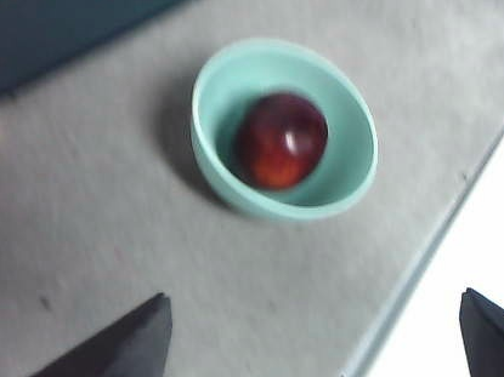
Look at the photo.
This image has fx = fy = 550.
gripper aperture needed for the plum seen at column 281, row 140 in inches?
~2.1 inches
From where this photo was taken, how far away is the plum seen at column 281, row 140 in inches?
~13.1 inches
